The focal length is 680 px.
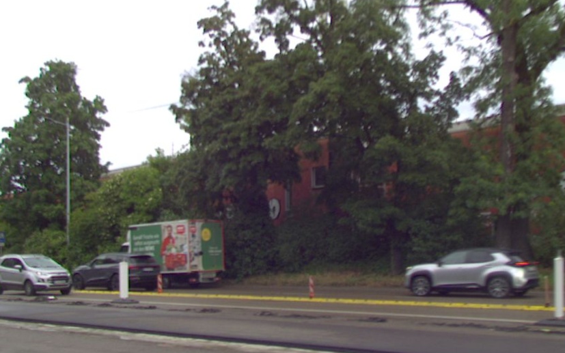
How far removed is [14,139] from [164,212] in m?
13.1

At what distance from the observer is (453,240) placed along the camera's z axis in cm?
2486

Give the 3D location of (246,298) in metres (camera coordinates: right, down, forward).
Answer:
(-1.40, 4.61, 26.34)

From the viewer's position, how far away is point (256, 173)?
29.3 metres

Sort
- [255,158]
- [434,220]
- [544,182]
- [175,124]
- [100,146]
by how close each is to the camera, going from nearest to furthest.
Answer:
1. [544,182]
2. [255,158]
3. [434,220]
4. [175,124]
5. [100,146]

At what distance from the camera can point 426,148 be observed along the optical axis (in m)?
25.3

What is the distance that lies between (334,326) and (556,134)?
14.7 metres

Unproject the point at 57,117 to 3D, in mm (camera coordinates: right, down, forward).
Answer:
(-14387, -3628, 44115)

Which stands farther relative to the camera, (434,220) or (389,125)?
(434,220)

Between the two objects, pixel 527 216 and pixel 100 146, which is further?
pixel 100 146

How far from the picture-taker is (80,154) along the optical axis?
4446 centimetres

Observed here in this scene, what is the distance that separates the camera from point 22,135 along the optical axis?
4488 centimetres

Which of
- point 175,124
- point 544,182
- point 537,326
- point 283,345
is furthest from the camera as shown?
point 175,124

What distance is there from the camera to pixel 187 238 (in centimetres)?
2918

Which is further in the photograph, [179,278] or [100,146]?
[100,146]

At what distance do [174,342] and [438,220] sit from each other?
786 inches

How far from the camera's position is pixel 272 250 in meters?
31.9

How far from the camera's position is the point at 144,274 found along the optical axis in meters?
27.0

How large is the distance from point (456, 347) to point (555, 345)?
1420 mm

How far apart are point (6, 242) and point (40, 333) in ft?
120

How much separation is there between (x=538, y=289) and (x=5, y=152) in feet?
128

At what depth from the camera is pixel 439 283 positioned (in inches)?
835

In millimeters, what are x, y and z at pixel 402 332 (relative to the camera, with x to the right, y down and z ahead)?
(2160, 2731, 12067)
